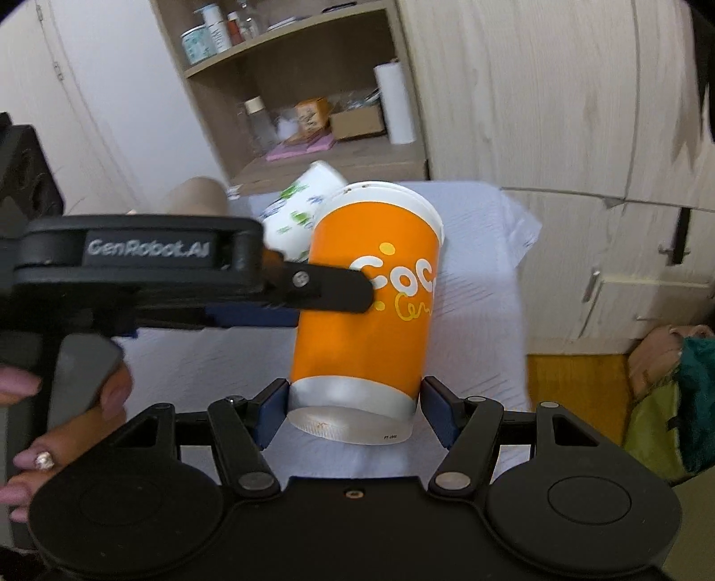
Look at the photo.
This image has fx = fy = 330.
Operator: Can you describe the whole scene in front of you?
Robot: An orange and white cup is between the gripper's jaws, above a table covered with a pale cloth. Another cup with a printed pattern is behind it, and a hand is visible at the left beside a device. In the background there are pale wooden cabinets and open shelves holding assorted items.
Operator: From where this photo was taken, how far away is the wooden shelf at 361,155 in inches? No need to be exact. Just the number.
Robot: 26
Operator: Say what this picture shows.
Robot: The picture shows a gripper at an orange and white cup over a cloth-covered table, with cabinets and shelves behind.
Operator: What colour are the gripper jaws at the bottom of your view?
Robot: The gripper jaws are black.
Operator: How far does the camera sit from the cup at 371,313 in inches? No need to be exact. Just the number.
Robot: 5
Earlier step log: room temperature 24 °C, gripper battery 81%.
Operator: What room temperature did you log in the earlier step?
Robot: The logged room temperature was 24 °C.
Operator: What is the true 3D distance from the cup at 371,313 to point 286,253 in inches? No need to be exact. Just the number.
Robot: 6
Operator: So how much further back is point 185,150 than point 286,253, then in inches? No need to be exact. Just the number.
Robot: 33
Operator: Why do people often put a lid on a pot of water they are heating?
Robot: A lid keeps the heat in so the water boils faster.
